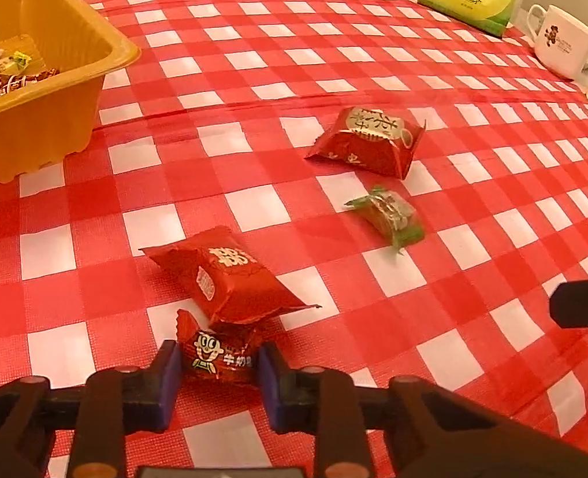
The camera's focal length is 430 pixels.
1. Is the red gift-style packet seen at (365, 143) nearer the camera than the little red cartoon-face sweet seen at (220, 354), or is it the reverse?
the little red cartoon-face sweet
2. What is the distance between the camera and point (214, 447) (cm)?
15.0 cm
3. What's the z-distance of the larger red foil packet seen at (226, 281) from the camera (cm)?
16.1 cm
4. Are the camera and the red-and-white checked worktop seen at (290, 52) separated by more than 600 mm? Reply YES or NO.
NO
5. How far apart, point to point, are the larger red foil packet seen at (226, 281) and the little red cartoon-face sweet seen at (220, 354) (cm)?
2.9 cm
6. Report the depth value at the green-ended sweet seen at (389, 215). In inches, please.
9.0 in
